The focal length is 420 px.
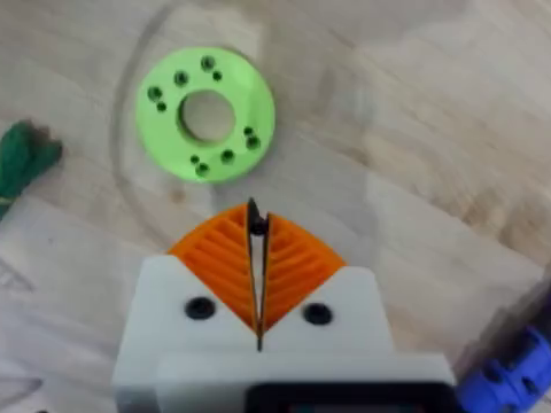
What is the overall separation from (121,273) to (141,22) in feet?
0.609

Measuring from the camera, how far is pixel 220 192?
30.4 cm

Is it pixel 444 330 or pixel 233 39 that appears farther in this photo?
pixel 444 330

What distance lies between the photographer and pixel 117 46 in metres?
0.260

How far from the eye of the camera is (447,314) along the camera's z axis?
36.5cm

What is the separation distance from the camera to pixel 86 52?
10.23 inches

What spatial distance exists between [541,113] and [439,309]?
0.554 feet

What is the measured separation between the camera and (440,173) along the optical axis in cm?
31.5

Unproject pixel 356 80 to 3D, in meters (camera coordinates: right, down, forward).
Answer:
(0.054, -0.084, 0.283)

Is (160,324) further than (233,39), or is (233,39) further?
(233,39)

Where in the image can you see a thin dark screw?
[260,227]

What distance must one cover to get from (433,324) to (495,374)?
5.9 cm

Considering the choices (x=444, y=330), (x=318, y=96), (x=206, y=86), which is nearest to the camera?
(x=206, y=86)

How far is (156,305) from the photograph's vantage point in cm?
14.7

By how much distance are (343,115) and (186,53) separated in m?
0.113

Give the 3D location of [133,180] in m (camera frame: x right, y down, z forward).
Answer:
(-0.102, -0.019, 0.296)

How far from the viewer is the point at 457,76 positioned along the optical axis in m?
0.288

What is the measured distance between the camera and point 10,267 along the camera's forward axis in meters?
0.314
